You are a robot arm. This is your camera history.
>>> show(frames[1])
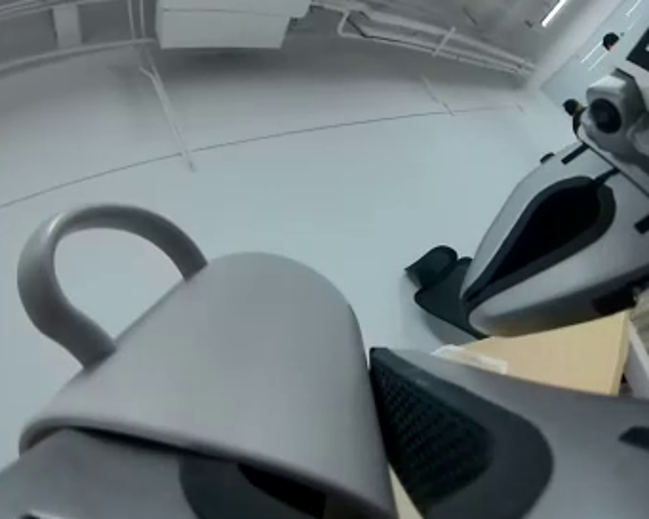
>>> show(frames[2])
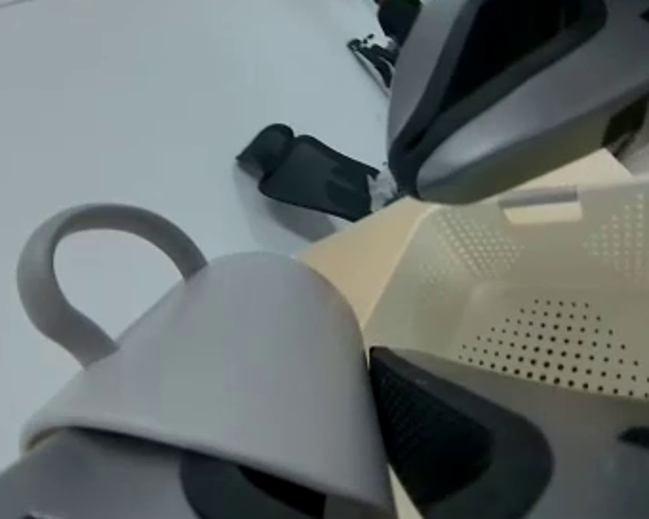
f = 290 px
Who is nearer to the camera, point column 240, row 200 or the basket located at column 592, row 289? The basket located at column 592, row 289
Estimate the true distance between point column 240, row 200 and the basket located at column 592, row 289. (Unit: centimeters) About 107 centimeters
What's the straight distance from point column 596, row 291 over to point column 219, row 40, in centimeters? About 176 centimeters
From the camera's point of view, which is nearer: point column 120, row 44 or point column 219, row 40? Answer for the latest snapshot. Point column 120, row 44
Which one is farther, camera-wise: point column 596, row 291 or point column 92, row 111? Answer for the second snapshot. Point column 92, row 111
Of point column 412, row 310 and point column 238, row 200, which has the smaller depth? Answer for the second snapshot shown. Point column 412, row 310
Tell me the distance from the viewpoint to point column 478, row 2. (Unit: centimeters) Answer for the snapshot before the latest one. About 278 centimeters
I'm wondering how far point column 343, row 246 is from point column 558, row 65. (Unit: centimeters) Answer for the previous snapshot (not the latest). About 562 centimeters
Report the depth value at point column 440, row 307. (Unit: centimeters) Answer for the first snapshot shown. About 126 centimeters
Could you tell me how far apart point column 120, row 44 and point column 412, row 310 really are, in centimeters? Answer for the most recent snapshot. About 132 centimeters
